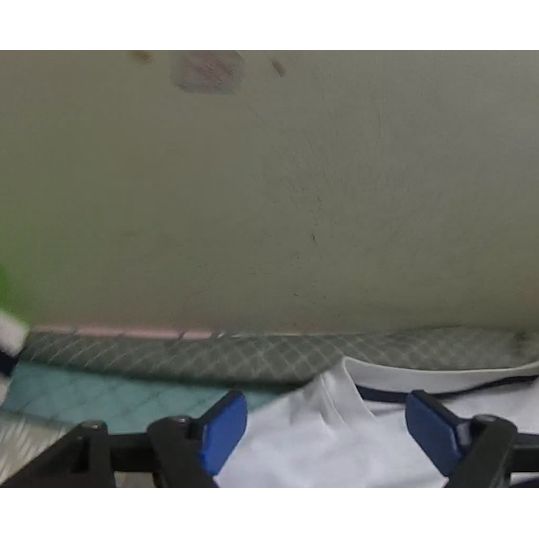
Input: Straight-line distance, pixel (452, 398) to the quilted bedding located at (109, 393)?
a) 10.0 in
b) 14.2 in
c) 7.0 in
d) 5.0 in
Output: a) 10.0 in
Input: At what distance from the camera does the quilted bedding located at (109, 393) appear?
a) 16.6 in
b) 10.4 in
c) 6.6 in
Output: b) 10.4 in
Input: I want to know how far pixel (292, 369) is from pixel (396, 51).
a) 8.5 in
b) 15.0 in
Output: a) 8.5 in
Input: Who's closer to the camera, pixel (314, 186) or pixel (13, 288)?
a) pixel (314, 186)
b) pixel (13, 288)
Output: a) pixel (314, 186)
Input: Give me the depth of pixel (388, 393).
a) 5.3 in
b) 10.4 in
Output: b) 10.4 in
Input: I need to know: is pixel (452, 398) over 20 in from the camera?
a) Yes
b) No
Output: b) No
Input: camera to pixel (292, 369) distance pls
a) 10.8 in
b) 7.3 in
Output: a) 10.8 in
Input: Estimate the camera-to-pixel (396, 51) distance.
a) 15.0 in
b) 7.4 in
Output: b) 7.4 in
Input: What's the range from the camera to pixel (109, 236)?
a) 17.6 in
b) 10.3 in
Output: b) 10.3 in
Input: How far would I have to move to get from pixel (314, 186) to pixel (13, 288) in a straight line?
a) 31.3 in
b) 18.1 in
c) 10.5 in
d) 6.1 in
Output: c) 10.5 in
